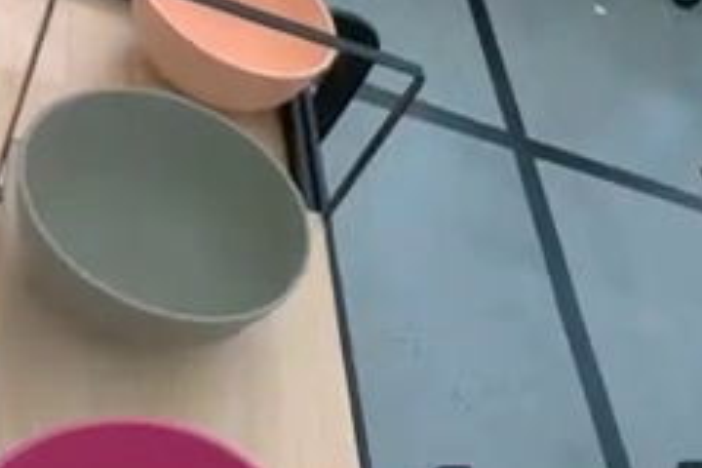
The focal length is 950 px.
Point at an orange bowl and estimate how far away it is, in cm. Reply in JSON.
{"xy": [244, 65], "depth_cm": 63.5}
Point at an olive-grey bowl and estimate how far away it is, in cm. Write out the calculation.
Pixel: (165, 232)
Opposite edges: (16, 216), (305, 216)
Span in pixels = 305 - 16 = 289 px
Actual span ≈ 15.0 cm
Distance from the camera = focal length · actual span / span in pixels = 950 · 15.0 / 289 = 49.3 cm
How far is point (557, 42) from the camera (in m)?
2.95
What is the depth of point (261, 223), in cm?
53.4
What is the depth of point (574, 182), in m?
2.56
